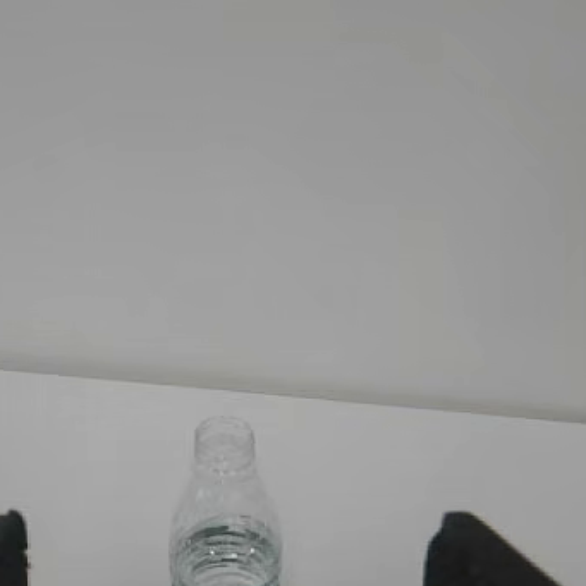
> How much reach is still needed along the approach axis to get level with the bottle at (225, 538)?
The approach depth from the fingertips to the bottle at (225, 538) is about 0.255 m.
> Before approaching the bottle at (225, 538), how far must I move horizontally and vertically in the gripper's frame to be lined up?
The in-plane displacement from the gripper axis to the bottle at (225, 538) amounts to 0.007 m to the right and 0.182 m down.
